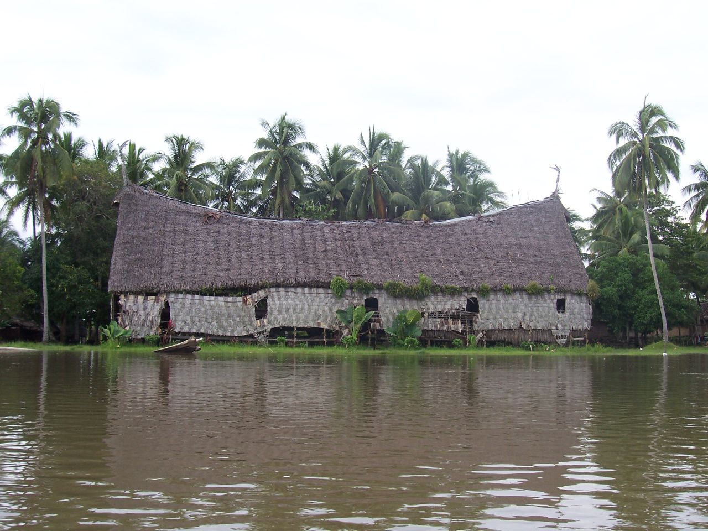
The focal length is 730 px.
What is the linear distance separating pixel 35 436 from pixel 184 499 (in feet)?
8.81

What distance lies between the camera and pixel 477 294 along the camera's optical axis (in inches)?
1042

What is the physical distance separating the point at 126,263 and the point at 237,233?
4129mm

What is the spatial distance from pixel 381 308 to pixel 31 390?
1658cm

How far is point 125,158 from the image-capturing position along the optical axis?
32.9m

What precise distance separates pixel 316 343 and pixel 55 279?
10.5m

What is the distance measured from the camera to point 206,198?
34656mm

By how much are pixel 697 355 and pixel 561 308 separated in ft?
16.5

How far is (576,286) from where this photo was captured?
1088 inches

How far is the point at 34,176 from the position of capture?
27.0 metres

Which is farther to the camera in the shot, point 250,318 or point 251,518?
point 250,318

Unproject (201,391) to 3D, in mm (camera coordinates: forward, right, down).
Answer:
(10258, -2148, 1781)

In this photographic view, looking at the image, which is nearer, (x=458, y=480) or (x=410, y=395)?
(x=458, y=480)

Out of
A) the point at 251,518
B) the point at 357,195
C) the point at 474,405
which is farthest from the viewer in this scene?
the point at 357,195

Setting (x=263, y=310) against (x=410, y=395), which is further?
(x=263, y=310)

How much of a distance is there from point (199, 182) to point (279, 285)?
11.4m

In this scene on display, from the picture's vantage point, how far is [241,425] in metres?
7.30

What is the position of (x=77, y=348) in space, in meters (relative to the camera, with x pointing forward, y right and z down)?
(23.55, -8.96, 2.68)

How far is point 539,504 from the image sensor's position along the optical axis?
454 centimetres

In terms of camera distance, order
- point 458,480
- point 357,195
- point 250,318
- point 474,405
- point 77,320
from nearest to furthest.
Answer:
point 458,480 < point 474,405 < point 250,318 < point 77,320 < point 357,195

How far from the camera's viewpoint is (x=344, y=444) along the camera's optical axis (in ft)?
20.8

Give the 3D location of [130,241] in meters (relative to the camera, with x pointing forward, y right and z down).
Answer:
(25.11, -7.70, -0.81)

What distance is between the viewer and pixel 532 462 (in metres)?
5.73
